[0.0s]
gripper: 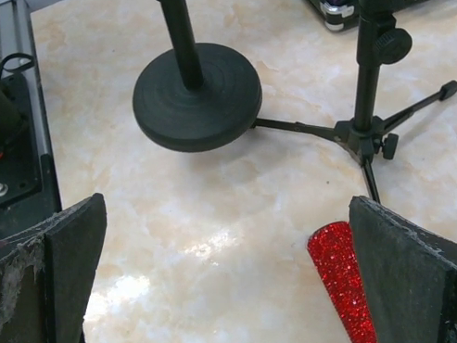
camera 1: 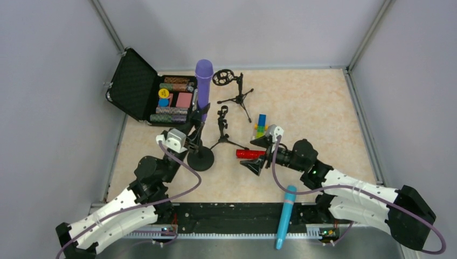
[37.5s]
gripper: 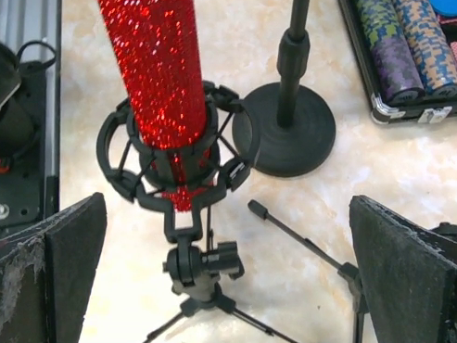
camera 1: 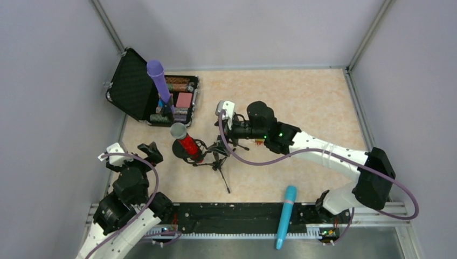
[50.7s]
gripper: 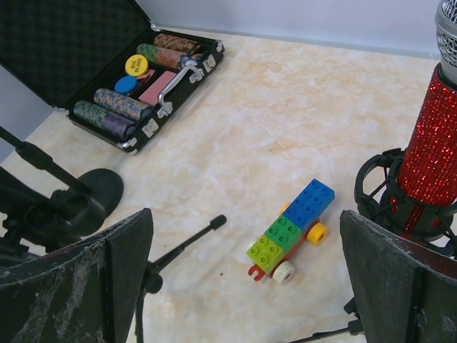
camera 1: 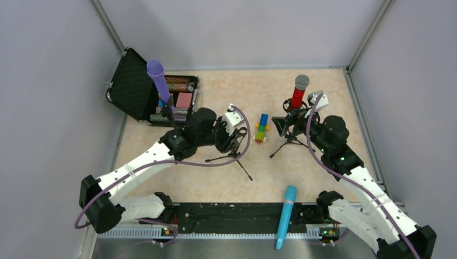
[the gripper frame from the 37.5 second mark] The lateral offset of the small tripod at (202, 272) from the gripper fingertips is 0.013 meters to the left.
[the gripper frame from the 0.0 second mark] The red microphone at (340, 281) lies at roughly 0.271 meters from the camera.
